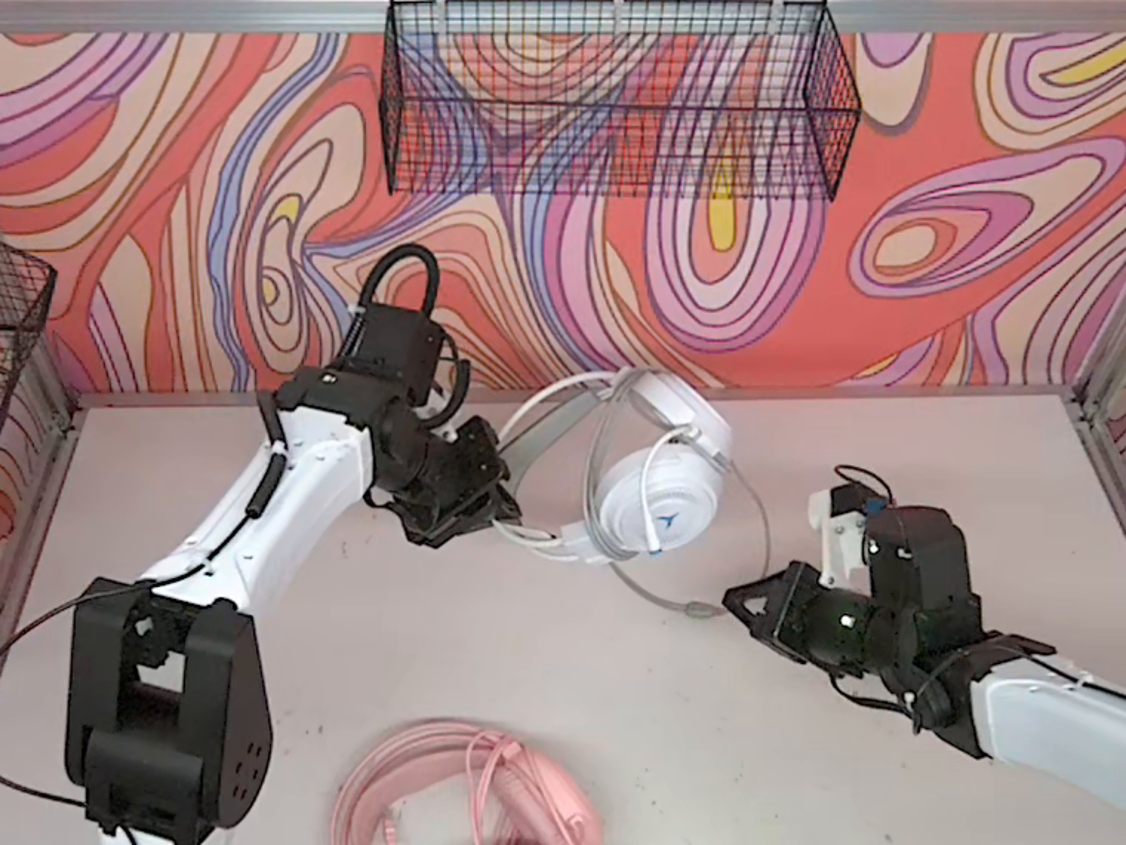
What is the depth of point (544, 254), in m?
1.15
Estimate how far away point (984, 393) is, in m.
1.30
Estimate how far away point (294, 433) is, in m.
0.68
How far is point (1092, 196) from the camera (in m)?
1.11
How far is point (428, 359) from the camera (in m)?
0.81
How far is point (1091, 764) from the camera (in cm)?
58.8
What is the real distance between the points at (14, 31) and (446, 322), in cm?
49.1
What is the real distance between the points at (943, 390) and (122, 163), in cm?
94.7
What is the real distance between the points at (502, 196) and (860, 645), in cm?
57.7
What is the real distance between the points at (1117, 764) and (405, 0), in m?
0.77
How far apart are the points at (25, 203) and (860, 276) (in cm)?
86.5
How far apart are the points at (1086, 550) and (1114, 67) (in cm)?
46.5
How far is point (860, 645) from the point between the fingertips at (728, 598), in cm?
14.6
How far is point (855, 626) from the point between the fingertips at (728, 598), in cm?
14.9
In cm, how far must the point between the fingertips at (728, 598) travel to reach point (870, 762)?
20.0
